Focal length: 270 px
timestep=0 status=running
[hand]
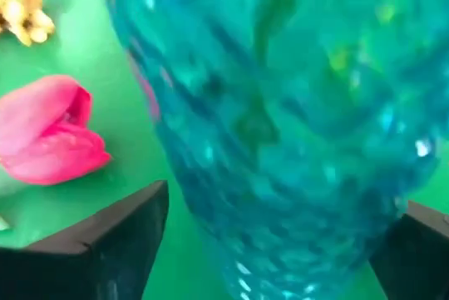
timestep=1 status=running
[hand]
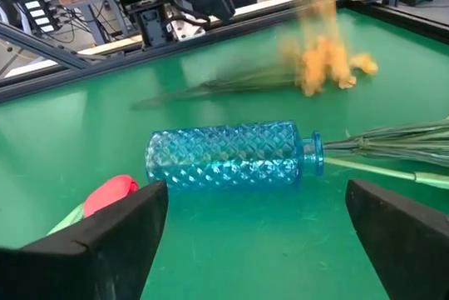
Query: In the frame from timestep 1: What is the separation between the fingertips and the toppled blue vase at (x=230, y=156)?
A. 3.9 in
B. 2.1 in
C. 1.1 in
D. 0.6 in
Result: A
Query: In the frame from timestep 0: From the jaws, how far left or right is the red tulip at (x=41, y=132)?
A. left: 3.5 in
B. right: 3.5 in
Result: A
